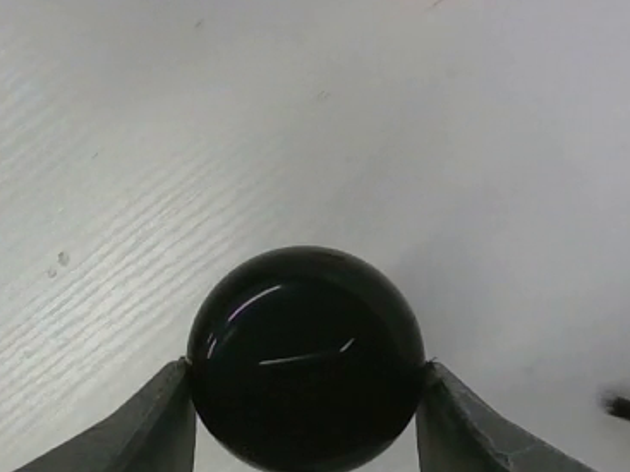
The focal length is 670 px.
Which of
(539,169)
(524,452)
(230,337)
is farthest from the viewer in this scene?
(539,169)

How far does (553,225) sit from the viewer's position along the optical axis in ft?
0.636

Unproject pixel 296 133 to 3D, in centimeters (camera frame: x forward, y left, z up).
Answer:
(20.1, 0.6, 3.0)

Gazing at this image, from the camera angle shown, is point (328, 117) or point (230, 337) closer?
point (230, 337)

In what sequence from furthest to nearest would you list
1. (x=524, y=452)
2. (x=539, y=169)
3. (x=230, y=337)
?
(x=539, y=169)
(x=230, y=337)
(x=524, y=452)

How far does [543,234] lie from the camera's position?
19.4 cm

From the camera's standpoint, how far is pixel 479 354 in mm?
189

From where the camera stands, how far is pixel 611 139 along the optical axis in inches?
7.75

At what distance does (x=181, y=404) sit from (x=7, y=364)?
100 mm

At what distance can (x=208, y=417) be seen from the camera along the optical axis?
0.130 m

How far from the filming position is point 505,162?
0.647ft

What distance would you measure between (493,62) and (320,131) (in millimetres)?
55

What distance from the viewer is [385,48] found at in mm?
204

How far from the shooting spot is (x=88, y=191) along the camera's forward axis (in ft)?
0.659

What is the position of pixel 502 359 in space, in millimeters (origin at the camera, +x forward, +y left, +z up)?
(189, -54, -35)

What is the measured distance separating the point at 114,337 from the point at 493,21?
145 mm

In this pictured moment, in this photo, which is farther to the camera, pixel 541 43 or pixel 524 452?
pixel 541 43

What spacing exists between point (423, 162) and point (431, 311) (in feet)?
0.143

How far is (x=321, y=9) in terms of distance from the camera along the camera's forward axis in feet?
0.677

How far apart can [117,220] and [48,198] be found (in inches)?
0.87

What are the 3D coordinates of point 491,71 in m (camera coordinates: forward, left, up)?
(0.201, -0.052, 0.048)

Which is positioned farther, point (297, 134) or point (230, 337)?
point (297, 134)
